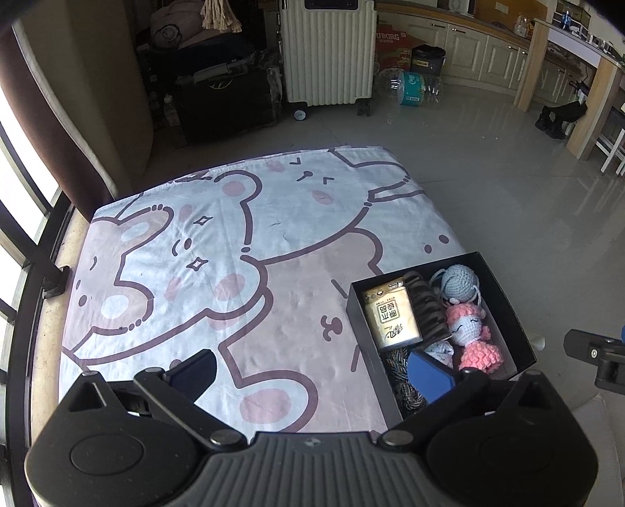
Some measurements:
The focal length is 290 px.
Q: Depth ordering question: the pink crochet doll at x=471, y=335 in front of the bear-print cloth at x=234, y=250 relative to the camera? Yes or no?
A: Yes
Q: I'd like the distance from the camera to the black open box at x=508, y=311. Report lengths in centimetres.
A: 32.1 cm
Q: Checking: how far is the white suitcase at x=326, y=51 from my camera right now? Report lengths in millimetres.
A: 817 mm
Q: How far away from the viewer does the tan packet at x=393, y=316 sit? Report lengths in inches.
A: 12.3 in
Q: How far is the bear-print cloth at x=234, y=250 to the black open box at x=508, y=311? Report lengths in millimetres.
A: 418 mm
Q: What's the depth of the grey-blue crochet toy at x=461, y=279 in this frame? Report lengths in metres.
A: 0.343 m
